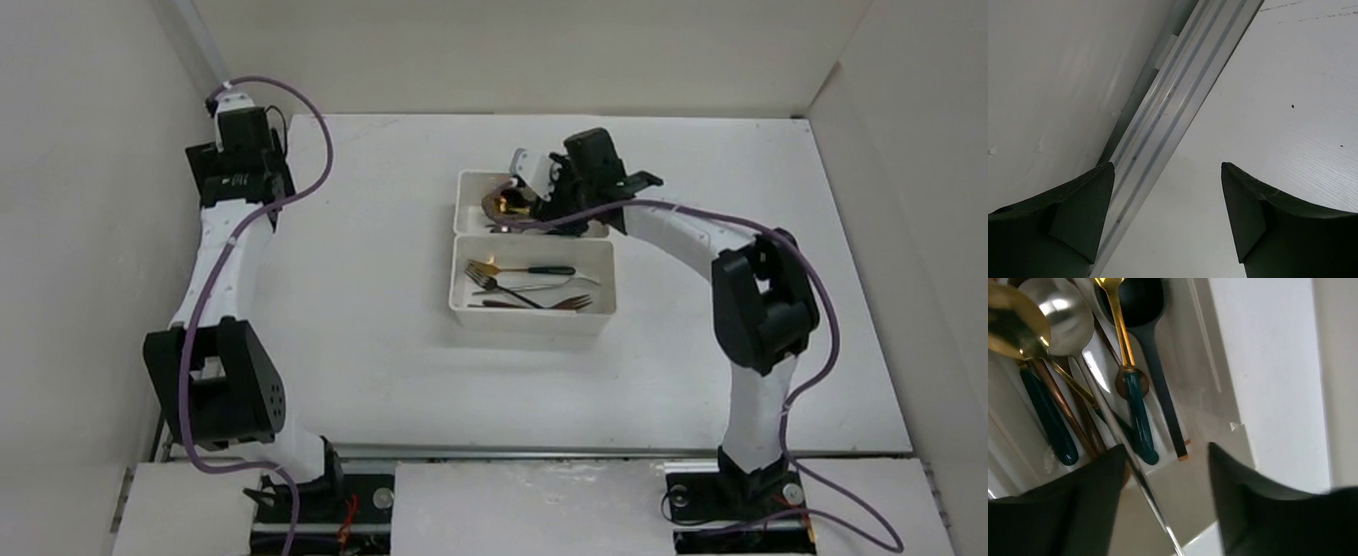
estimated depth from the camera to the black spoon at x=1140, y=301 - 0.157 metres
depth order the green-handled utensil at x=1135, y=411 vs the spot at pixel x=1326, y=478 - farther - the spot at pixel x=1326, y=478
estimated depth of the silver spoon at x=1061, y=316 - 0.154 metres
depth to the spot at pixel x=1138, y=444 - 0.215 metres
